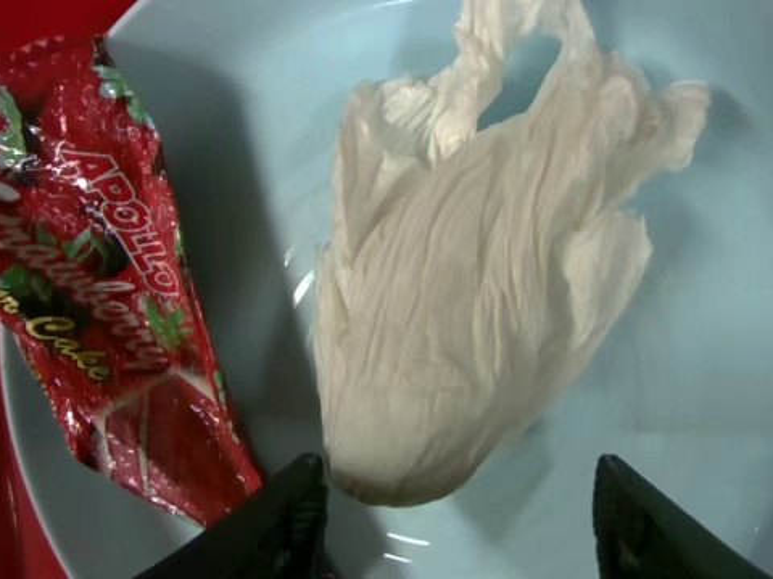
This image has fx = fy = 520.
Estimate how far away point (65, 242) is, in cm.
10.3
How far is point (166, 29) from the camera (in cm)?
9.8
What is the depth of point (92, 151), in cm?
10.0
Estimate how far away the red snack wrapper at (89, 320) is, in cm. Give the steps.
Real span ~ 9.1 cm
Edge pixels: (11, 55), (142, 496)
Apparent span = sqrt((142 - 11)**2 + (496 - 55)**2) = 460 px
Distance from the camera = focal length * real span / apparent span = 520 * 9.1 / 460 = 10.3 cm
